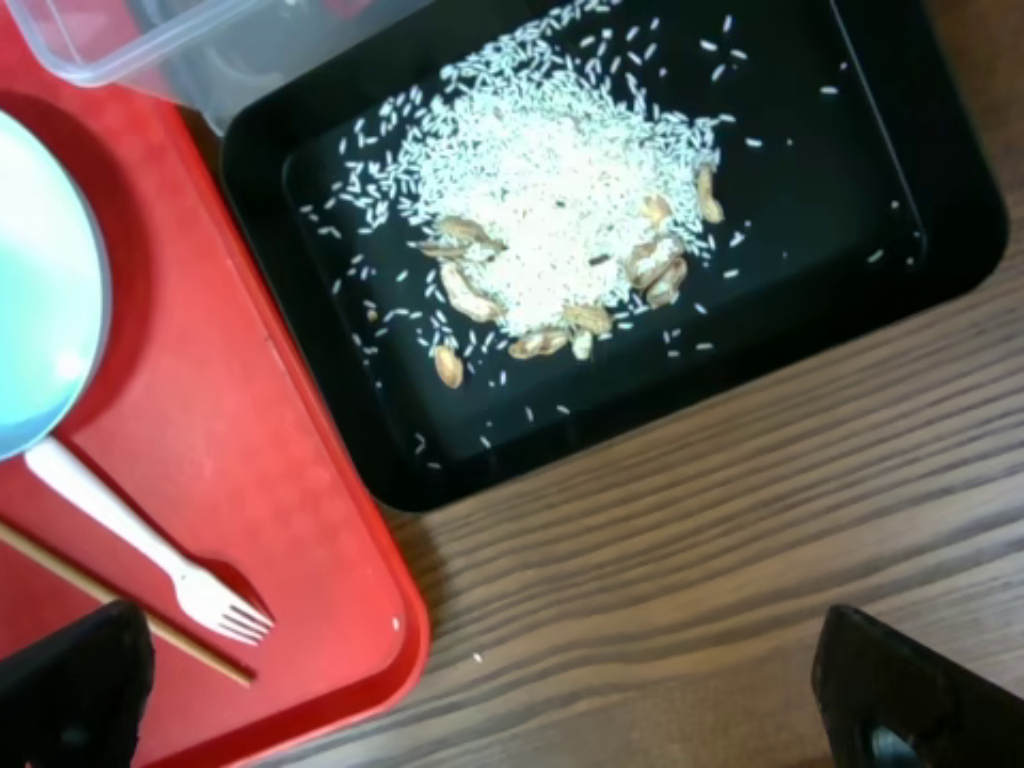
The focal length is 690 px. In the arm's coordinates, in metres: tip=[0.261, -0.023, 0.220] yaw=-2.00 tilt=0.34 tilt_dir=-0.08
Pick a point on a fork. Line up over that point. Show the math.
Fork: pixel (212, 604)
Spot straight below the gripper: (543, 404)
Gap right in the picture ≈ -0.166 m
Gap up in the picture ≈ -0.108 m
Picture right, in the arm's axes = (cos(yaw), sin(yaw)) = (cos(-2.00), sin(-2.00)) = (-0.416, -0.909)
Picture up, in the arm's axes = (-sin(yaw), cos(yaw)) = (0.909, -0.416)
Move = gap right · picture right + gap up · picture up = -0.166 · (-0.416, -0.909) + (-0.108) · (0.909, -0.416) = (-0.029, 0.196) m
New position = tip + move = (0.261, -0.023) + (-0.029, 0.196) = (0.232, 0.173) m
Length of the move = √((-0.029)² + 0.196²) = 0.198 m
Lined up before the move (within 0.02 m)? 0.198 ≥ 0.02, so no
